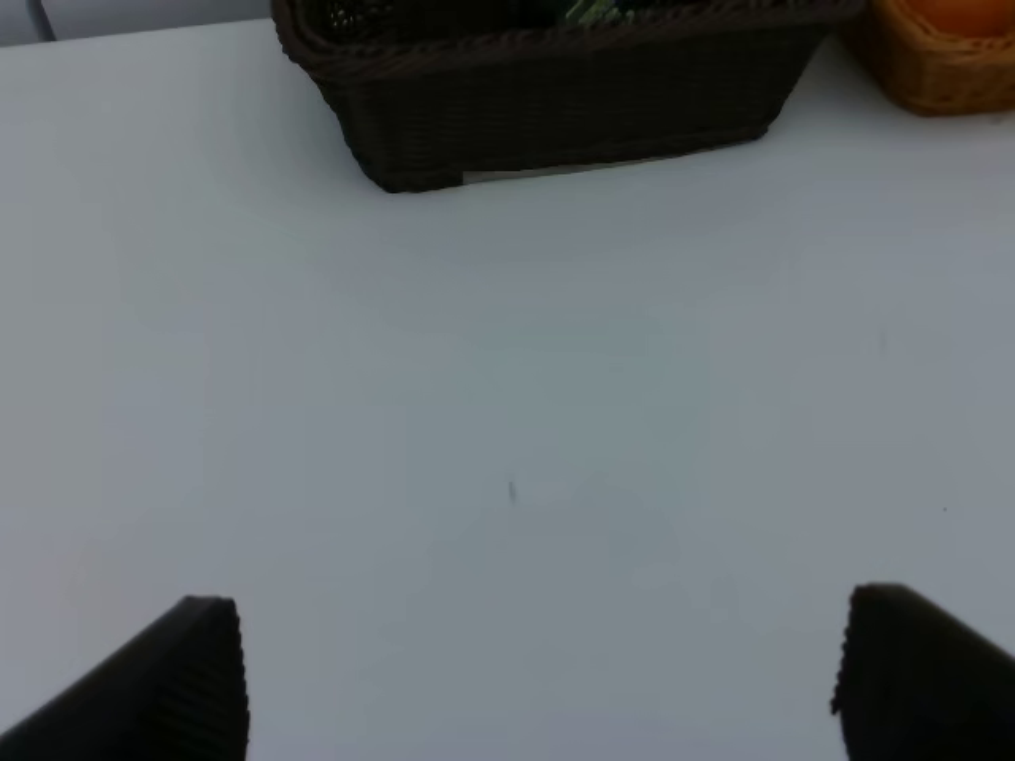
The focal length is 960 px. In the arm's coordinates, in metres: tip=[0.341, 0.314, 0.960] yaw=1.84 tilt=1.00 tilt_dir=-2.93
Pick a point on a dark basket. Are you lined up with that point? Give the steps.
Dark basket: pixel (555, 110)
Going straight down, the gripper lands: below the picture
Error right in the picture ~ 0.039 m
Error up in the picture ~ 0.350 m
Picture right, in the arm's axes = (cos(yaw), sin(yaw)) = (cos(1.84), sin(1.84)) = (-0.266, 0.964)
Picture up, in the arm's axes = (-sin(yaw), cos(yaw)) = (-0.964, -0.266)
Move = error right * picture right + error up * picture up = 0.039 * (-0.266, 0.964) + 0.350 * (-0.964, -0.266) = (-0.348, -0.056) m
Goal = tip + move = (0.341, 0.314) + (-0.348, -0.056) = (-0.007, 0.258) m
Distance to move = sqrt((-0.348)**2 + (-0.056)**2) = 0.352 m
Lined up (within 0.02 m)? 0.352 >= 0.02, so no
